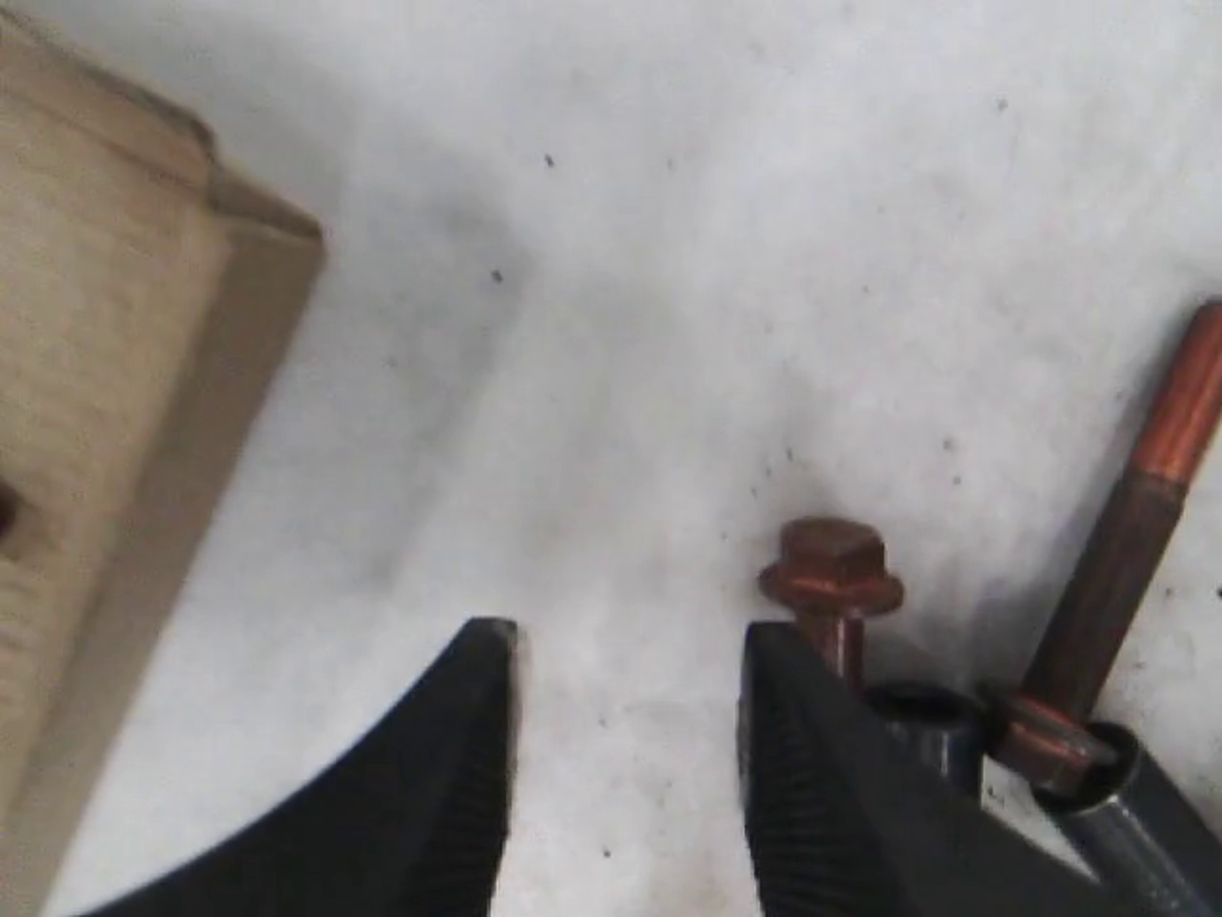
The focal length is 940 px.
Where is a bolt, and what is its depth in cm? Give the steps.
Location: (835, 570)
Edges: (772, 562), (881, 616)
Size in pixels = √((881 − 772)² + (616 − 562)²) = 122 px
Real size ≈ 1.7 cm
Distance = focal length × real size ÷ size in pixels = 940 × 1.7 ÷ 122 = 13.1 cm
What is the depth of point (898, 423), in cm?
14.5
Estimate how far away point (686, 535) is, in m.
0.147
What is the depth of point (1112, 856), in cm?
13.8
